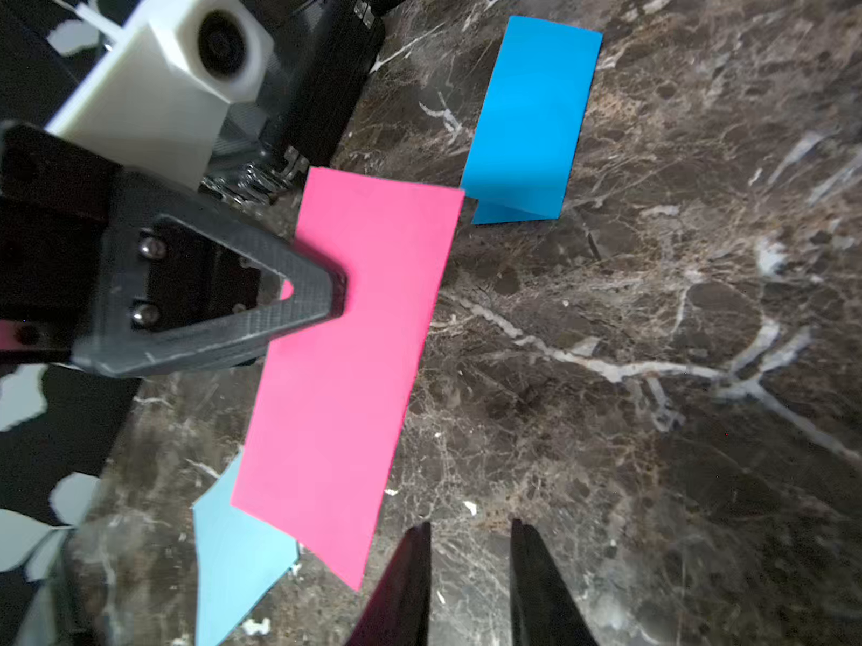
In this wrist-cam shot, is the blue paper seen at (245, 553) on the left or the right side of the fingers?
left

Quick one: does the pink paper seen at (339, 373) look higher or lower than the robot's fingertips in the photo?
higher

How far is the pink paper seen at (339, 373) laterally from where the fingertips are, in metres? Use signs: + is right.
-0.042

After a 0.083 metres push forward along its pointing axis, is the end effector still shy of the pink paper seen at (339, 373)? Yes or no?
no

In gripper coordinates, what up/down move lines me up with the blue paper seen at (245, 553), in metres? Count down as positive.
0.168

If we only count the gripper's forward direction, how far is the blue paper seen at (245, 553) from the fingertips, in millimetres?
107

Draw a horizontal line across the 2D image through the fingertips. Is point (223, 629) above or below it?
below

